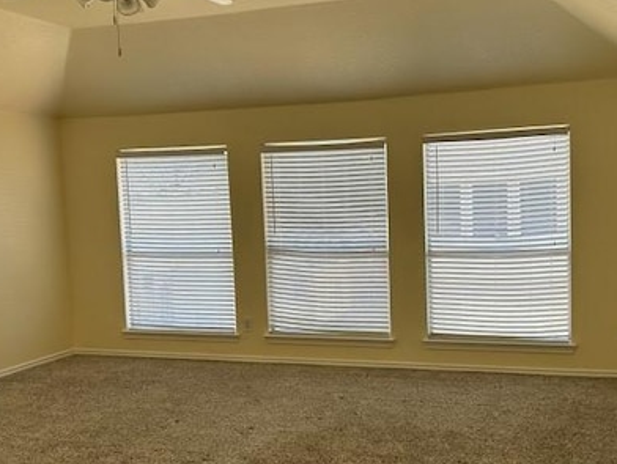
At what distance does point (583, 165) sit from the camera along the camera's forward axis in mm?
5268

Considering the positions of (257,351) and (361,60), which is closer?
(361,60)

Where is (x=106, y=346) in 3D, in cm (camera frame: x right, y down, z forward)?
(-197, 113, 692)

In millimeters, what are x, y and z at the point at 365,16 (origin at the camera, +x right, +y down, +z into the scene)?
(394, -1460, 4819)

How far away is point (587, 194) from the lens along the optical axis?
5.27 meters

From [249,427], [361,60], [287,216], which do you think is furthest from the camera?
[287,216]

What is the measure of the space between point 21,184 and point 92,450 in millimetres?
3087

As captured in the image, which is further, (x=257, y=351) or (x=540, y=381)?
(x=257, y=351)

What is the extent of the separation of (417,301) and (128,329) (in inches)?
113

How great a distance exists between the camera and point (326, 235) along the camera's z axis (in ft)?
20.0

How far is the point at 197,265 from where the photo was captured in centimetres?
660

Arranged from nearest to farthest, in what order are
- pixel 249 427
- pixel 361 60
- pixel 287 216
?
pixel 249 427 → pixel 361 60 → pixel 287 216

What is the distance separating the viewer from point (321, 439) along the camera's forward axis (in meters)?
4.18

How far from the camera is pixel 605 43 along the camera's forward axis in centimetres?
476

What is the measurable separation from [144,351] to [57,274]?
111cm

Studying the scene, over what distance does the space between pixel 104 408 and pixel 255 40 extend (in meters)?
2.90

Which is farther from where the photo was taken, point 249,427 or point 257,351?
point 257,351

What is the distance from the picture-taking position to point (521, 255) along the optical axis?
5.48m

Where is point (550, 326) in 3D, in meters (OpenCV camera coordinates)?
(1.91, 0.75, 5.43)

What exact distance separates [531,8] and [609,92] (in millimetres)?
1092

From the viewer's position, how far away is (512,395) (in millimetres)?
4895

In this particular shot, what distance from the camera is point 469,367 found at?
18.6ft

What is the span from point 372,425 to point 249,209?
8.45ft
